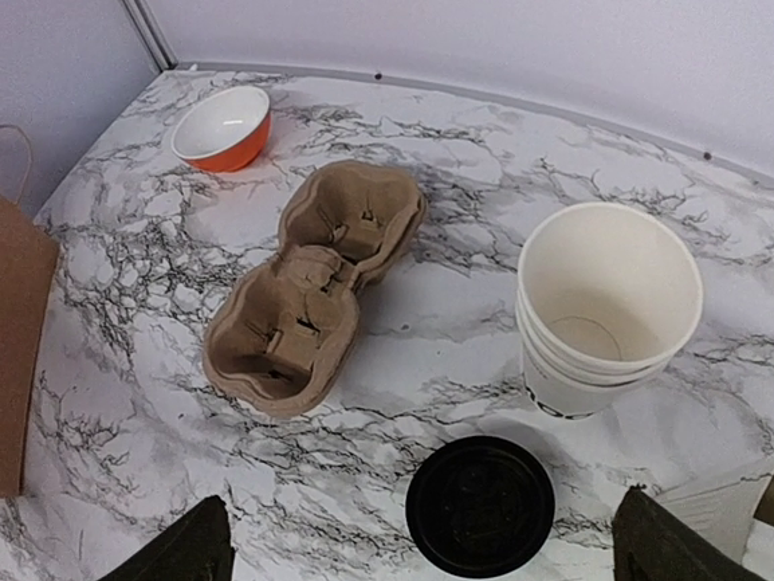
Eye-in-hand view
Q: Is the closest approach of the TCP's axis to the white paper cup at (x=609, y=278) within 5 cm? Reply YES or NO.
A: NO
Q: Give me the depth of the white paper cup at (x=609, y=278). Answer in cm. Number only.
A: 25.4
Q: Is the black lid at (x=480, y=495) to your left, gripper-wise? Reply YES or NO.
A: NO
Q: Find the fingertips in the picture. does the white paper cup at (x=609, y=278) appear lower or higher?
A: higher
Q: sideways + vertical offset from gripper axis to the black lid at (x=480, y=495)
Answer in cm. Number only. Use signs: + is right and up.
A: (4.0, -14.8)
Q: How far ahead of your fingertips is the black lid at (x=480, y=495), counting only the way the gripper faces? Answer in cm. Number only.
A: 12.9
